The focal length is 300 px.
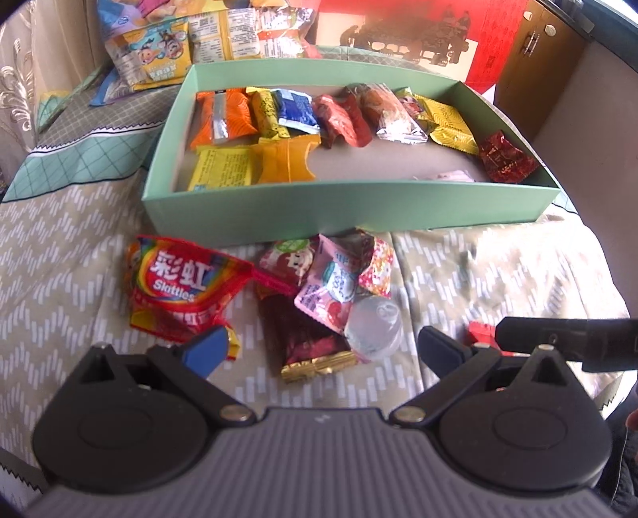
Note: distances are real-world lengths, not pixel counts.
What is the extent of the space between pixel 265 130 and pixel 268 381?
224mm

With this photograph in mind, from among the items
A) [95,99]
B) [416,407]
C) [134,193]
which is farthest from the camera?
[95,99]

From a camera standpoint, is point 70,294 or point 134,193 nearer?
point 70,294

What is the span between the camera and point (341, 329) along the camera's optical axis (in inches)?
7.30

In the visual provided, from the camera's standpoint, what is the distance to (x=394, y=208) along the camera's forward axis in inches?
8.48

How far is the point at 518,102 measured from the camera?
90.8 centimetres

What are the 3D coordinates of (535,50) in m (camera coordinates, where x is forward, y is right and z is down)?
(0.679, 0.797, -0.765)

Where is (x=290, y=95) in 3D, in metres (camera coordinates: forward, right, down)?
(0.308, -0.036, -0.187)

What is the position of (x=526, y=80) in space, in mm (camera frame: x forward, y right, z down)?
(807, 812, -697)

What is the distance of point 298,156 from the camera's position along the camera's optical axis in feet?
0.736

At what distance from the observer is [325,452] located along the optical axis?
0.159 ft

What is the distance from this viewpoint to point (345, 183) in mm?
184

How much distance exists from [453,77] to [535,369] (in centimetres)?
67.4

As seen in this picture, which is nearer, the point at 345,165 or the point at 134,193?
the point at 134,193

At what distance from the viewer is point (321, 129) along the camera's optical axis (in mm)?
291

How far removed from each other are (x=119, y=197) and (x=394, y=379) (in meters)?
0.282

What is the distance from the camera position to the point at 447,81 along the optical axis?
0.362 m

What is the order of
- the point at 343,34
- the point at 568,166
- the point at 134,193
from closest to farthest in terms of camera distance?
the point at 134,193 < the point at 343,34 < the point at 568,166

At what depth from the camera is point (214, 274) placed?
0.568 ft

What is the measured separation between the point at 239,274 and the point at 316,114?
23.0 centimetres

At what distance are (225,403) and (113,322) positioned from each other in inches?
6.76

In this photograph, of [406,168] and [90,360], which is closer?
[90,360]
